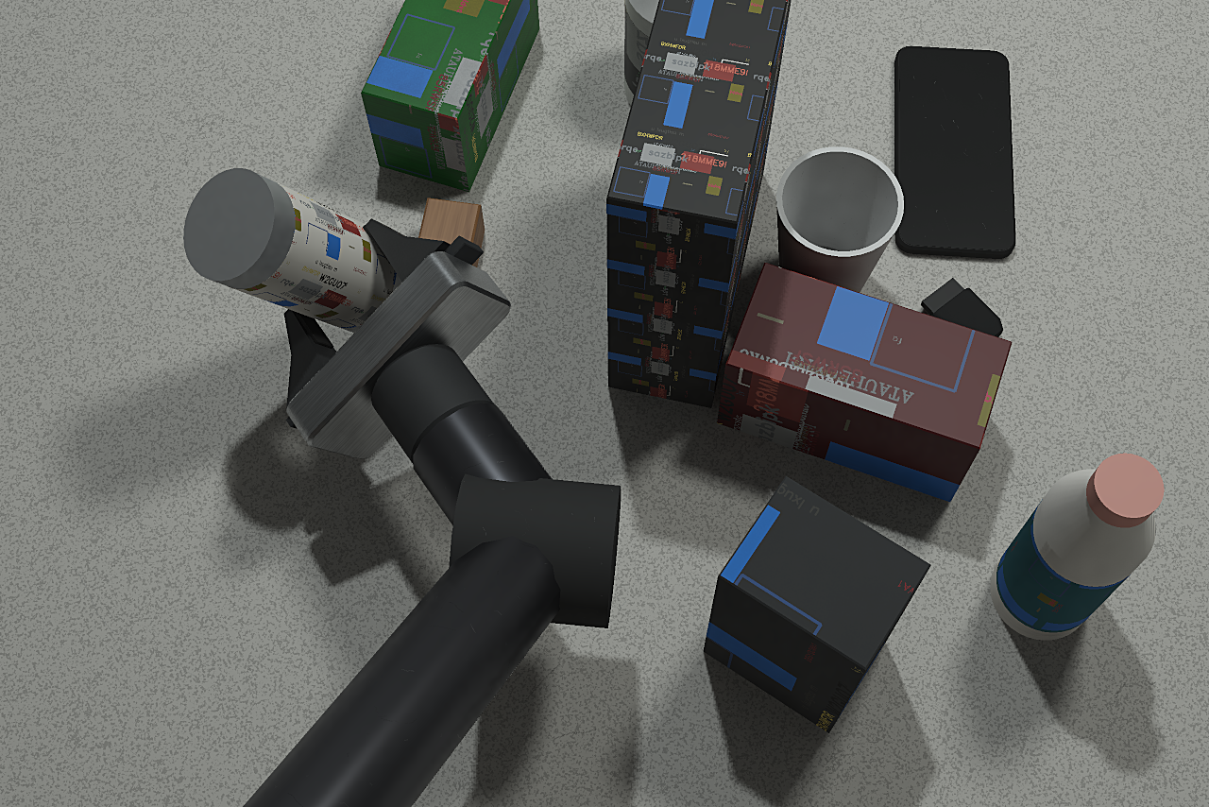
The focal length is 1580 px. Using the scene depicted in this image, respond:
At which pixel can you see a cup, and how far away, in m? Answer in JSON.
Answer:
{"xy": [837, 214], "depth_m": 0.883}

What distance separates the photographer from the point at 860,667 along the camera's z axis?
2.243 feet

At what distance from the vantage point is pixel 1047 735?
799 millimetres

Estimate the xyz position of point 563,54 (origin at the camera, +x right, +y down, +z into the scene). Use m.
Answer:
(-0.025, -0.214, 0.969)

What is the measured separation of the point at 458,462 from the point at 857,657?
0.198 meters

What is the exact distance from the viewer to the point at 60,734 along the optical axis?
0.802 m

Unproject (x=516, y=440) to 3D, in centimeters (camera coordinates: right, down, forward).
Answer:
(-4.1, 1.7, 73.2)

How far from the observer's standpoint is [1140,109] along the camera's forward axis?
0.951m

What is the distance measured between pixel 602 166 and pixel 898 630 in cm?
32.2

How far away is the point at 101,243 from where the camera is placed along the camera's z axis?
36.12 inches

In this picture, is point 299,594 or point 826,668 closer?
point 826,668

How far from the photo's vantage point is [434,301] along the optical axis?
0.741 meters

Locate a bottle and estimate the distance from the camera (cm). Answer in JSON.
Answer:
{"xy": [286, 249], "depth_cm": 73.4}

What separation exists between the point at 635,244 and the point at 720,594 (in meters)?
0.165

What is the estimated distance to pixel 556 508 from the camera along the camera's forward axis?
2.283 feet

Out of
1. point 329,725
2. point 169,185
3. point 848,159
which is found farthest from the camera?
point 169,185

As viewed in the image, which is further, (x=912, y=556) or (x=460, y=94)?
(x=460, y=94)

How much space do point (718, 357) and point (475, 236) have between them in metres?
0.166

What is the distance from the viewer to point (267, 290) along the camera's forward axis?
749 millimetres
